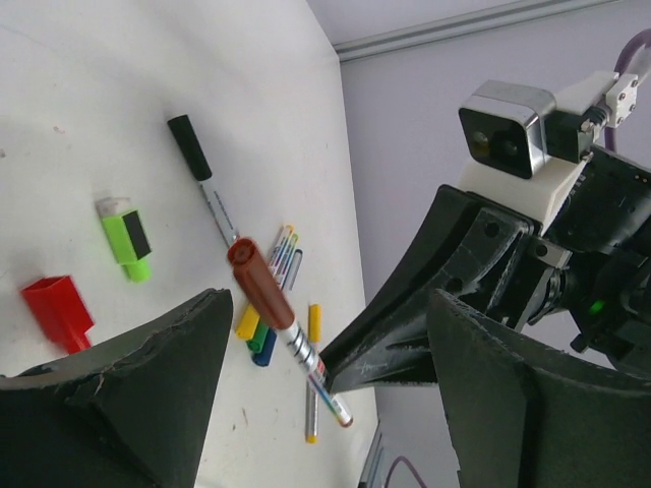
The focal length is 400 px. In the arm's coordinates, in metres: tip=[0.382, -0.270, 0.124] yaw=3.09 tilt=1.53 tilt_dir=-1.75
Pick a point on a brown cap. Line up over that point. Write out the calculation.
Brown cap: at (251, 273)
Going straight down, the gripper lands at: (101, 322)
Gap right in the image ≈ -0.025 m (measured in the arm's xy plane; from this camera angle, the point appears right of the landing spot)
Gap up in the image ≈ -0.001 m
Image right, in the arm's axes = (cos(yaw), sin(yaw)) = (cos(3.09), sin(3.09)) = (-0.999, 0.052)
Image up, in the arm's axes = (-sin(yaw), cos(yaw)) = (-0.052, -0.999)
Move = gap right * image right + gap up * image up = -0.025 * (-0.999, 0.052) + (-0.001) * (-0.052, -0.999) = (0.025, 0.000) m
Goal = tip + move = (0.382, -0.270) + (0.025, 0.000) = (0.407, -0.270) m
Distance to move = sqrt(0.025^2 + 0.000^2) = 0.025 m
Lined up before moving (within 0.02 m)? 0.025 >= 0.02, so no
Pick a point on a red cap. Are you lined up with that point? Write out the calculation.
Red cap: at (53, 299)
Going straight down, the gripper lands at: (101, 322)
Gap right in the image ≈ -0.033 m
Gap up in the image ≈ -0.006 m (measured in the arm's xy plane; from this camera angle, the point appears above the landing spot)
Image right, in the arm's axes = (cos(yaw), sin(yaw)) = (cos(3.09), sin(3.09)) = (-0.999, 0.052)
Image up, in the arm's axes = (-sin(yaw), cos(yaw)) = (-0.052, -0.999)
Move = gap right * image right + gap up * image up = -0.033 * (-0.999, 0.052) + (-0.006) * (-0.052, -0.999) = (0.033, 0.004) m
Goal = tip + move = (0.382, -0.270) + (0.033, 0.004) = (0.415, -0.266) m
Distance to move = sqrt(0.033^2 + 0.004^2) = 0.033 m
Lined up (within 0.02 m)? 0.033 >= 0.02, so no
